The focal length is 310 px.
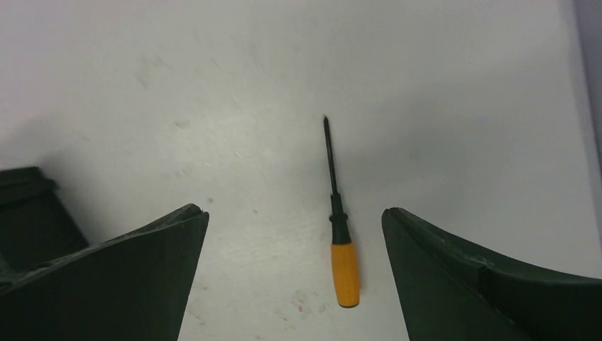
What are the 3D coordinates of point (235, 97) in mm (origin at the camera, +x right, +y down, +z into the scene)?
(-53, -61, 258)

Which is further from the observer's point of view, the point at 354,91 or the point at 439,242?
the point at 354,91

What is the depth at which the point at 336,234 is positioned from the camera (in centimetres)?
25.7

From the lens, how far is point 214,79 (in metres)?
0.257

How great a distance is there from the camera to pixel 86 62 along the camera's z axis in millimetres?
267

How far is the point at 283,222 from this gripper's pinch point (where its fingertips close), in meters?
0.126

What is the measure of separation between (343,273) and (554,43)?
237mm

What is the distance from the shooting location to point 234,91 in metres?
0.257

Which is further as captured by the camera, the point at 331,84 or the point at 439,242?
the point at 331,84

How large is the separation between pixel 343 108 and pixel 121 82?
19.4 centimetres

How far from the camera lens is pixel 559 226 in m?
0.248

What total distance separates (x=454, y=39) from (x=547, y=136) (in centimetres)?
10.5

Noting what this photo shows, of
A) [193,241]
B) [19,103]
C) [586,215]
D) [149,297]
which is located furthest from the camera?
[19,103]

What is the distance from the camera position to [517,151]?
0.792 ft

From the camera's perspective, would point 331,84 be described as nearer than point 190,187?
Yes

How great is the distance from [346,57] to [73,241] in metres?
0.293

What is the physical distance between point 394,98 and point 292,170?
101mm

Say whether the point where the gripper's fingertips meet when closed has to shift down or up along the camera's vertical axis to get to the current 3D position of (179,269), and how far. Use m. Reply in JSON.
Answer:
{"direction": "down", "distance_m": 0.018}

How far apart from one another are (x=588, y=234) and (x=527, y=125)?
104mm

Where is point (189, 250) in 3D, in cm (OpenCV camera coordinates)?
(-4.4, 3.2, 12.3)

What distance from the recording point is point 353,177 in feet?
0.849

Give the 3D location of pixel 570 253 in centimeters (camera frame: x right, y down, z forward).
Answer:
(22.4, 6.9, 25.1)

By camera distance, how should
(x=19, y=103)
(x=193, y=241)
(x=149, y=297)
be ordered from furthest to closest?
(x=19, y=103) → (x=193, y=241) → (x=149, y=297)

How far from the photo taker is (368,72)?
0.798 ft

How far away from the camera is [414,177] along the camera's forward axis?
0.832 ft

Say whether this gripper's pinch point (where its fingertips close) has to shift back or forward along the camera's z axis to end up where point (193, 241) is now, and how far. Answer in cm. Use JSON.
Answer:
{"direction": "back", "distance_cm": 2.1}

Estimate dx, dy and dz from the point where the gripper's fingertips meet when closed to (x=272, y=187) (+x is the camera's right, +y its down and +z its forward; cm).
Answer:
(-2.0, -0.3, 11.8)
